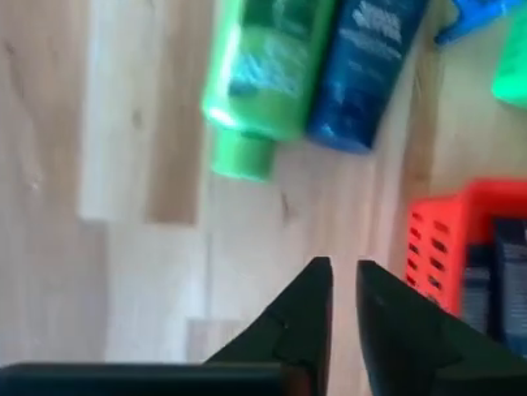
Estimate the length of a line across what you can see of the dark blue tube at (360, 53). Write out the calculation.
Physical size ≈ 3.1 cm
Edges: (328, 43), (401, 67)
Size in the image = √((401 - 328)² + (67 - 43)²) = 77 px
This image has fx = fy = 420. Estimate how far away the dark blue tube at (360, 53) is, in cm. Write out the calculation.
Depth = focal length · physical size / size in the image = 420 · 3.1 / 77 = 16.9 cm
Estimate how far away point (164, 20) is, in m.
0.162
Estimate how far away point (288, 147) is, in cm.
18.1
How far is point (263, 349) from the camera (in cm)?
6.2
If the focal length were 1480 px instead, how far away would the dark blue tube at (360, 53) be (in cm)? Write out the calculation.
Depth = focal length · physical size / size in the image = 1480 · 3.1 / 77 = 59.6 cm
